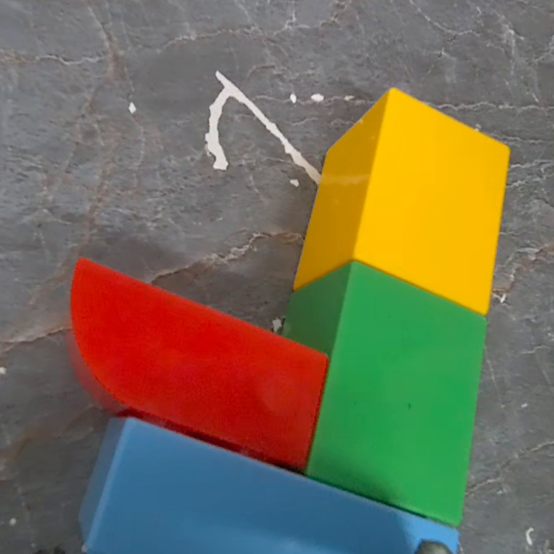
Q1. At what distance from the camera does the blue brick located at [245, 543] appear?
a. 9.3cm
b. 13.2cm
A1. a. 9.3cm

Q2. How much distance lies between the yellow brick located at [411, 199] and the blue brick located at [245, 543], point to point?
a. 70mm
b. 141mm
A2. a. 70mm

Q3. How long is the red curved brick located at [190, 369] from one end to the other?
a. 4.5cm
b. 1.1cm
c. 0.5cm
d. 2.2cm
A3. a. 4.5cm

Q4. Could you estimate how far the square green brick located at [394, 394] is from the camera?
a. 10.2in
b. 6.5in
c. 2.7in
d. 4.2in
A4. d. 4.2in

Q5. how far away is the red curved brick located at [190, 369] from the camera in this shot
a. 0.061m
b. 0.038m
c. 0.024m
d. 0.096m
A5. d. 0.096m

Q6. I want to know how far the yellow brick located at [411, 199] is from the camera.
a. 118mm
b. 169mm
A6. a. 118mm

